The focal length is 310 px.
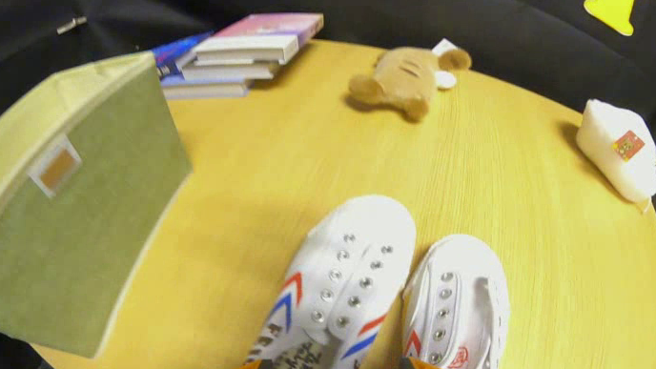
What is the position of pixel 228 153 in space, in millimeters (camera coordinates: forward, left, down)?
(379, 124, -49)

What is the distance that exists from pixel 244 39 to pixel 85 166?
348 millimetres

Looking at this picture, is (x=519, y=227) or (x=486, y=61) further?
(x=486, y=61)

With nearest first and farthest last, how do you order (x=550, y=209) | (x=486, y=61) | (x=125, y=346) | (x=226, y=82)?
1. (x=125, y=346)
2. (x=550, y=209)
3. (x=226, y=82)
4. (x=486, y=61)

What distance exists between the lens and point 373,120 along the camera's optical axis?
422mm

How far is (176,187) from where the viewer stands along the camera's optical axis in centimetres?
33.1

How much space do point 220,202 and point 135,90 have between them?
6.44 inches

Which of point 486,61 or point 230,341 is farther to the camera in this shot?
point 486,61

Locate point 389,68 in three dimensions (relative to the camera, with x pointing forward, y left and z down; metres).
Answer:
(0.422, -0.085, -0.198)

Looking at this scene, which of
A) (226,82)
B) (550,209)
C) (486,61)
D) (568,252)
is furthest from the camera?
(486,61)

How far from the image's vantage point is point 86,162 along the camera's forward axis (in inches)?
7.35

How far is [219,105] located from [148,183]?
232mm

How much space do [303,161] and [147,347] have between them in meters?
0.278

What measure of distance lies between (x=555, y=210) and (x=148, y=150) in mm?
454

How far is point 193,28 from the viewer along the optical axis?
2.439 ft

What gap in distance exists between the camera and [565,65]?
0.526 metres

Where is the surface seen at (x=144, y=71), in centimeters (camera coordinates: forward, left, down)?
(22.4, 15.8, -12.2)

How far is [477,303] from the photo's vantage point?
0.583ft

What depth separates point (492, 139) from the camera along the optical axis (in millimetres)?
402

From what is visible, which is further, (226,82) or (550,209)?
(226,82)

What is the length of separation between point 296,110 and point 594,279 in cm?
46.0

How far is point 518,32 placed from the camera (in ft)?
1.711

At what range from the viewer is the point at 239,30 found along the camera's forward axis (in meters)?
0.475
